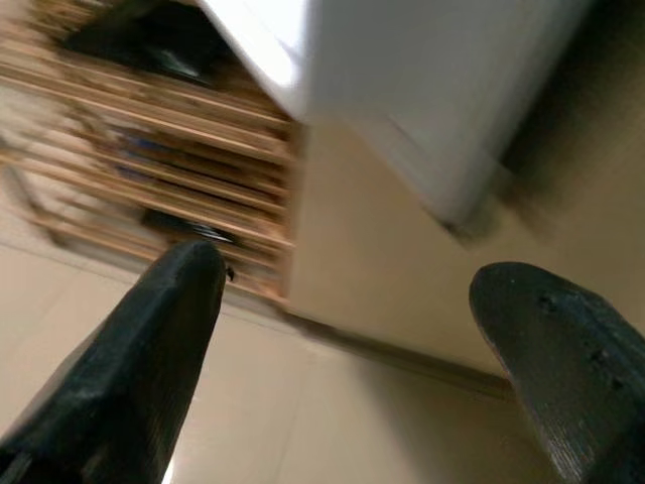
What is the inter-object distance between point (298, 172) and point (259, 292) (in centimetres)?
42.1

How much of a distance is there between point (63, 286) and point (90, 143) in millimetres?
317

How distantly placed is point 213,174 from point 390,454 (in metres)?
0.65

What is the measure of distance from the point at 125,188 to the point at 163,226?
12.3 centimetres

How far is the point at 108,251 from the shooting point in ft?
3.14

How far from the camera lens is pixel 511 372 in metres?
0.09

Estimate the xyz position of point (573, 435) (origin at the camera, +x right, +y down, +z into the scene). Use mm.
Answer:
(42, 33, 68)

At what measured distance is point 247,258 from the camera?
905mm

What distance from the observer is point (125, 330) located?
0.06 metres

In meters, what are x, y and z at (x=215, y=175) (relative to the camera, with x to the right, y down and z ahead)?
(-0.218, -0.124, 0.824)

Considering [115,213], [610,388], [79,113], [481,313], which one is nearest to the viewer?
[610,388]

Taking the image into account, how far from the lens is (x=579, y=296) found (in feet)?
0.23

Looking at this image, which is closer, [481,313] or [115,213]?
[481,313]

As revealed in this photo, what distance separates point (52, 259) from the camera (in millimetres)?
930

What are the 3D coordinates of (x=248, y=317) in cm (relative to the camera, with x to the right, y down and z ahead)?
(-16.2, 17.4, 89.0)

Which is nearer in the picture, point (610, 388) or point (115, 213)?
point (610, 388)

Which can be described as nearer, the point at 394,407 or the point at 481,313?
the point at 481,313

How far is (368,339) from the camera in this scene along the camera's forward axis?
0.88 m

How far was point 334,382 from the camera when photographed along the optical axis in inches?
32.62

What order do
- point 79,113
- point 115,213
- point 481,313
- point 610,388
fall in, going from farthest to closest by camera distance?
1. point 115,213
2. point 79,113
3. point 481,313
4. point 610,388

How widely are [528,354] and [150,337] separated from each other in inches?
2.74

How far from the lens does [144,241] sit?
943 millimetres
